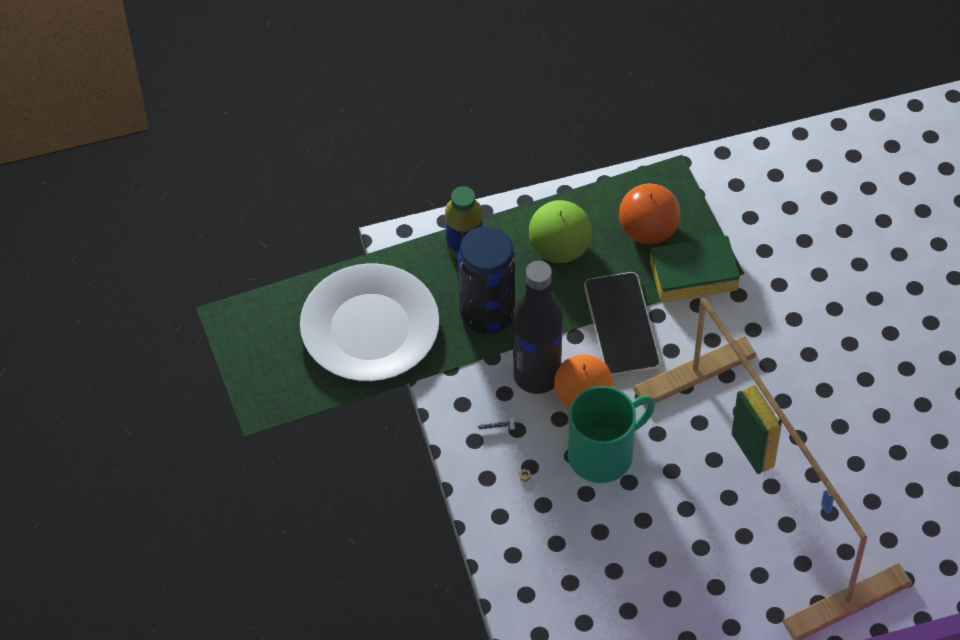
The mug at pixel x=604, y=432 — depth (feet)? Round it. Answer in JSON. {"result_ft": 10}
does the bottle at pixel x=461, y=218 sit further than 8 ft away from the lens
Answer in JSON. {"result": true}
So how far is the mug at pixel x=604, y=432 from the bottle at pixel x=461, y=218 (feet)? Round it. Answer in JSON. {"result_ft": 1}
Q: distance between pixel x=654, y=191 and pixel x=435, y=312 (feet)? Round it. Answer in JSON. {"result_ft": 1}
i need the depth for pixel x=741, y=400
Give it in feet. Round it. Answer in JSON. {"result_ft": 9}
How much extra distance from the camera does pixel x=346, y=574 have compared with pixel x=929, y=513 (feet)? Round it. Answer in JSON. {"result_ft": 3}
